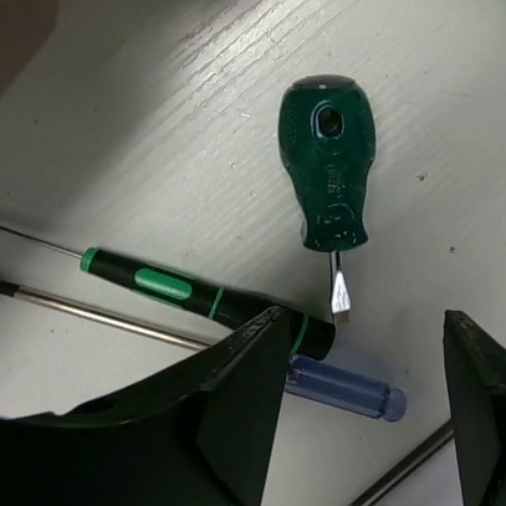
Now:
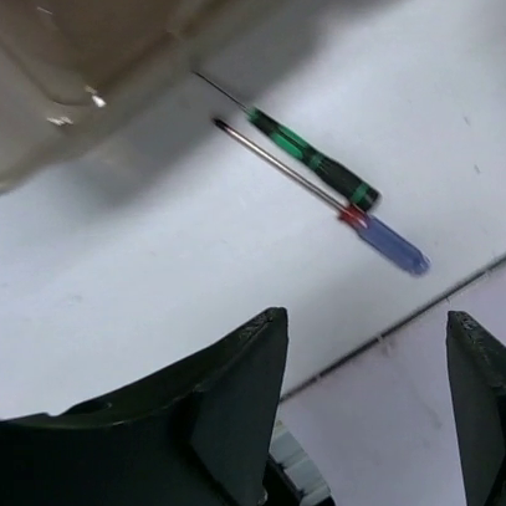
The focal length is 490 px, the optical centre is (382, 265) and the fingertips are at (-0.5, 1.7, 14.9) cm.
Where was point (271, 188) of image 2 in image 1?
[121, 357]
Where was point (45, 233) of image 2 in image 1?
out of view
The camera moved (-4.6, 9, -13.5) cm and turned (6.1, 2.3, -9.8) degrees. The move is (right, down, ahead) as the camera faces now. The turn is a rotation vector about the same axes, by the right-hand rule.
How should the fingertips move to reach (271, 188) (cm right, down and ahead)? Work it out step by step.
Match in image 1: (121, 357)
Lens distortion: small
Without the rotation = (121, 357) rotated by (-6.1, -2.3, 9.8) degrees = (72, 365)
Disparity in x = 72 - 271 = -199 px
Pixels from centre = 72 - 382 = -310 px
Depth = (focal length · move right - pixels from centre · move ahead) / disparity = (490 · (-4.6) - (-310) · (-13.5)) / (-199) = (-2254 - 4185) / (-199) = -6439 / (-199) = 32.4 cm
Right of the camera = (x - centre x) · depth / focal length = (271 - 382) · 32.4 / 490 = -7.3 cm
Down from the camera = (y - centre y) · depth / focal length = (188 - 265) · 32.4 / 490 = -5.1 cm
Offset = (right, down, depth) - fingertips = (-7.3, -5.1, 32.4) - (-0.5, 1.7, 14.9) = (-6.8, -6.8, 17.5) cm
Between the fingers? no
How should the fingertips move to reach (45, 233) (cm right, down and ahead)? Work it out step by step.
Match in image 1: out of view, so can't triangulate
Depth by eye ≈ 30.1 cm
Right of the camera ≈ -21.0 cm
Down from the camera ≈ -2.0 cm
Offset = (right, down, depth) - fingertips = (-21.0, -2.0, 30.1) - (-0.5, 1.7, 14.9) = (-20.5, -3.7, 15.2) cm
Between the fingers? no
